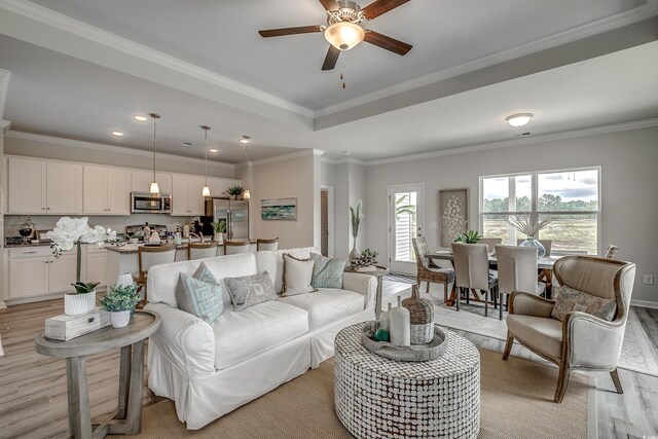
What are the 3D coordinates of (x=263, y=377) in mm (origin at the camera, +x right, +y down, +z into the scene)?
(-480, 1164, 2299)

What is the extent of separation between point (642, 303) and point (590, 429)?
402cm

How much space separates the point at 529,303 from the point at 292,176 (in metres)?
4.82

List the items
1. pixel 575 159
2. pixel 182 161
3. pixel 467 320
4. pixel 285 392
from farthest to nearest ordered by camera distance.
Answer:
pixel 182 161 > pixel 575 159 > pixel 467 320 > pixel 285 392

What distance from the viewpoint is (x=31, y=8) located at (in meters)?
2.33

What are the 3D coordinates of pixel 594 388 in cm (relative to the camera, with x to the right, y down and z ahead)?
(205, 130, 242)

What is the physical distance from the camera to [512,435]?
1.90 metres

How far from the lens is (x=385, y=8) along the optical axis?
2000mm

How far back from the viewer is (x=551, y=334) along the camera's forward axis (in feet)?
7.72

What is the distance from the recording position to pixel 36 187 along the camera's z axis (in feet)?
16.8

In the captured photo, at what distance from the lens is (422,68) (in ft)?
11.1

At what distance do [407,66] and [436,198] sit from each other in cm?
377

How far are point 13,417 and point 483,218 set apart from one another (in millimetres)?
6580

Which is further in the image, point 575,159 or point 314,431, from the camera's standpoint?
point 575,159

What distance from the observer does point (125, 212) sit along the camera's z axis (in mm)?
6078

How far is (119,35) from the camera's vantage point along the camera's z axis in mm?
2721

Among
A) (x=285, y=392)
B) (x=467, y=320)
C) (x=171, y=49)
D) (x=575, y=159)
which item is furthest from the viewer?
(x=575, y=159)

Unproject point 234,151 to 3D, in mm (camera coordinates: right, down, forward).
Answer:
(-1954, -1409, 6496)

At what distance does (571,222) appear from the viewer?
5.20m

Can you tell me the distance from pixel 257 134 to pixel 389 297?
343 centimetres

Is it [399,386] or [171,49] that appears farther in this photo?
[171,49]

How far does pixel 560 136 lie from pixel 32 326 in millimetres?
8093
